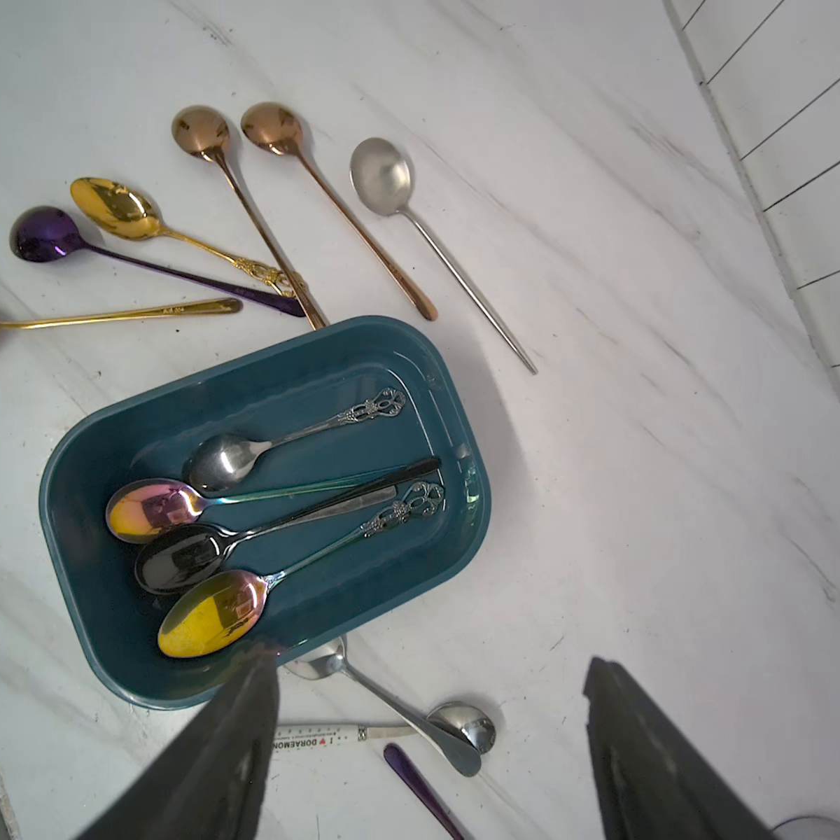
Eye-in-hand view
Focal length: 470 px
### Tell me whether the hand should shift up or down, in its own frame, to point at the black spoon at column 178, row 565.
down

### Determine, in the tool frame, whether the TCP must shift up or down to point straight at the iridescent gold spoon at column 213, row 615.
down

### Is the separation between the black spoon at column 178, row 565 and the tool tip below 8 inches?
no

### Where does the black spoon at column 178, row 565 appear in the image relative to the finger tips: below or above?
above

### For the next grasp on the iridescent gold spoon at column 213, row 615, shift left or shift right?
left

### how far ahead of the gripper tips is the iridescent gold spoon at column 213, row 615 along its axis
6.0 inches

